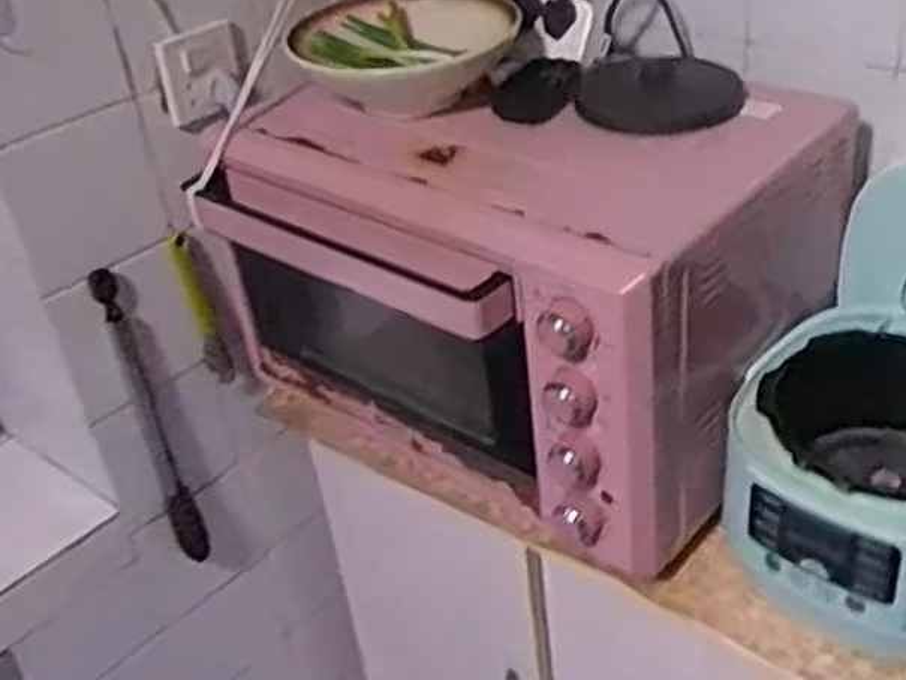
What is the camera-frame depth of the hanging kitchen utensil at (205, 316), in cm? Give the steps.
Edge pixels: (173, 232), (226, 383)
Actual span across the line of sight ≈ 16.4 cm
Span in pixels = sqrt((226 - 173)^2 + (383 - 232)^2) = 160 px
Focal length ≈ 1080 px
Distance from the camera = focal length * actual span / span in pixels = 1080 * 16.4 / 160 = 110.7 cm
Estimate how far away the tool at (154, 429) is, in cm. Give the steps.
Edge pixels: (98, 268), (200, 563)
Actual span across the line of sight ≈ 32.7 cm
Span in pixels = sqrt((200 - 98)^2 + (563 - 268)^2) = 312 px
Distance from the camera = focal length * actual span / span in pixels = 1080 * 32.7 / 312 = 113.2 cm
